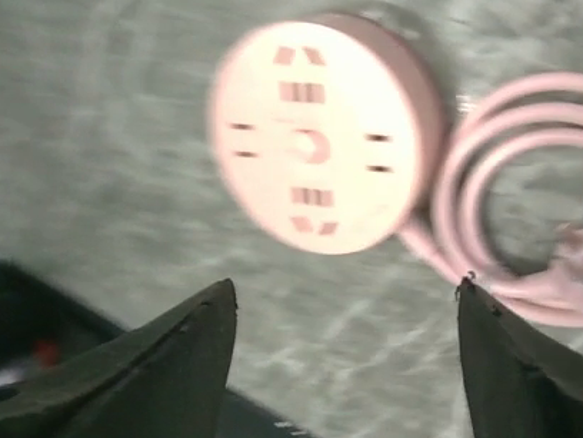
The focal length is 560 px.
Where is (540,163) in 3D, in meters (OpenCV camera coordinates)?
(0.100, -0.022, 0.214)

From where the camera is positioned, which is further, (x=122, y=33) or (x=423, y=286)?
(x=122, y=33)

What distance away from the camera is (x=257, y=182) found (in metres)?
0.26

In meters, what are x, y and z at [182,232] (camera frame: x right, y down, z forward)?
(-0.064, 0.008, 0.346)

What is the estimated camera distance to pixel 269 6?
0.25 meters

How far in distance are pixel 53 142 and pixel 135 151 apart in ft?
0.24

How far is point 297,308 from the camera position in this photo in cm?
31.9

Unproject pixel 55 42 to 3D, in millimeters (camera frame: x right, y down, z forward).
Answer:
(-134, -101, 340)

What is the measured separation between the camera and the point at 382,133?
21.5 cm

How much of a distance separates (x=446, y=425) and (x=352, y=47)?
20.6cm

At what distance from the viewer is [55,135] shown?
374 millimetres

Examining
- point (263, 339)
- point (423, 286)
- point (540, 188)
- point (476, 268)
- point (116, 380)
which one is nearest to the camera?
point (116, 380)

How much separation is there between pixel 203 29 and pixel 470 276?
0.17 m

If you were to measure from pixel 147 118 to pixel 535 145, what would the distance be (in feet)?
0.69

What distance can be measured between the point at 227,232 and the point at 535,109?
0.18m

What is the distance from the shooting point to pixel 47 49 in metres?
0.34

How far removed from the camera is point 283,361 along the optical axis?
0.34 meters

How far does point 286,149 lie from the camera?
0.798ft

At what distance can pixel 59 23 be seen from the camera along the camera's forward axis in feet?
1.09

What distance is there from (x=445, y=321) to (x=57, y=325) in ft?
1.04

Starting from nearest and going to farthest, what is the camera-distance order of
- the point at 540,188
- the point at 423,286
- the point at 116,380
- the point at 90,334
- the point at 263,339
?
the point at 116,380 < the point at 540,188 < the point at 423,286 < the point at 263,339 < the point at 90,334

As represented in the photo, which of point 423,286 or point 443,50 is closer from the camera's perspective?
point 443,50

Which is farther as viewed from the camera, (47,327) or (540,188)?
(47,327)
